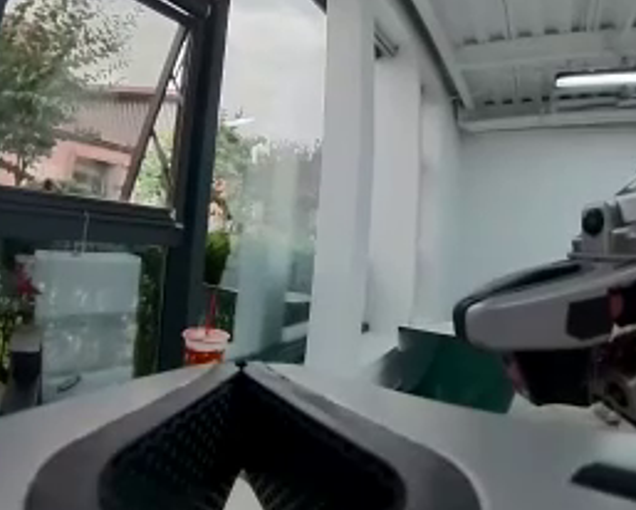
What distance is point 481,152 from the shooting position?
4.275 metres

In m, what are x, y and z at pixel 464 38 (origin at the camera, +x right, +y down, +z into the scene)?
(1.427, -1.914, 3.067)

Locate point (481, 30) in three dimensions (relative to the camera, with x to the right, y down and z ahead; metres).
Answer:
(1.536, -1.896, 2.911)

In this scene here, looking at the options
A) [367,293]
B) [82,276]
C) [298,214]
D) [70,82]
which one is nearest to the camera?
[70,82]

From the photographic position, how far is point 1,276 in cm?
81.1

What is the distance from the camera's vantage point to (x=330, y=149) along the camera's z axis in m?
1.835

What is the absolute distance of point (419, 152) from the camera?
2670 millimetres

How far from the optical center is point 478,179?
428.0cm

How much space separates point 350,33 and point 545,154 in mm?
3283

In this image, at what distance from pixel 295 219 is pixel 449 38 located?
2303 mm

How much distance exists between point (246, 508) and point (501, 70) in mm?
4269

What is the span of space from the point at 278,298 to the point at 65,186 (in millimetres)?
1333

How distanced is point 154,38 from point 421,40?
8.132 feet

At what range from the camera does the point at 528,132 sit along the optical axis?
13.318 ft

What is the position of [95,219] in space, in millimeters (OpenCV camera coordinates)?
(-594, -81, 884)

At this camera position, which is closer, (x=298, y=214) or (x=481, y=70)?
(x=298, y=214)

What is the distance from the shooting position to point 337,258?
72.53 inches

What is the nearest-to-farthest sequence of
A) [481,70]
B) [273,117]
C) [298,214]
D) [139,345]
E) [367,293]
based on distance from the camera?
[139,345] → [273,117] → [298,214] → [367,293] → [481,70]

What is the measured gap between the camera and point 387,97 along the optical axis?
106.90 inches

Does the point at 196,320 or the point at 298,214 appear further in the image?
the point at 298,214

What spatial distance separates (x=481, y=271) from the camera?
4257 mm

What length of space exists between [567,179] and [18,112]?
4.799 m

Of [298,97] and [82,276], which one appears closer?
[82,276]
